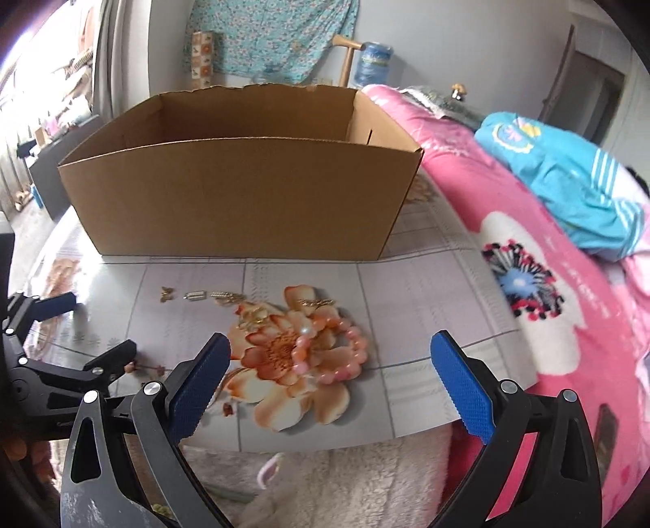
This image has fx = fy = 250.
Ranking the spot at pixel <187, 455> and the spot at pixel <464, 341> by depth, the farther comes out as the spot at pixel <464, 341>.
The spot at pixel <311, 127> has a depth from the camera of 0.318 m.
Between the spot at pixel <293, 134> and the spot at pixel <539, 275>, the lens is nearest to the spot at pixel <539, 275>.
